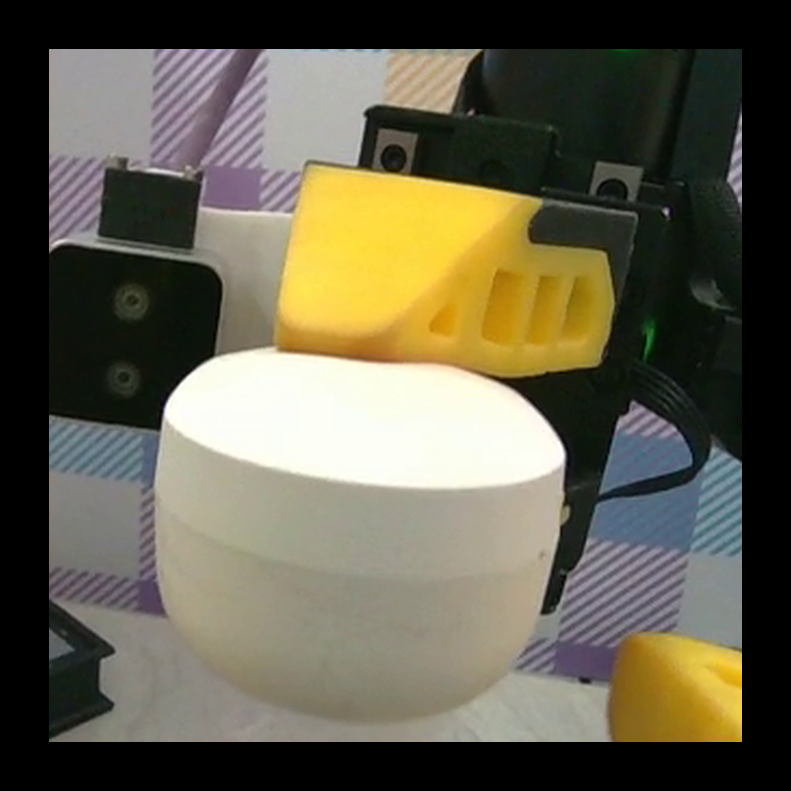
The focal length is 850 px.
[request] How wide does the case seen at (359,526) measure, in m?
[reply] approximately 0.037m
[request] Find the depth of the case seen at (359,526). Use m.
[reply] approximately 0.069m
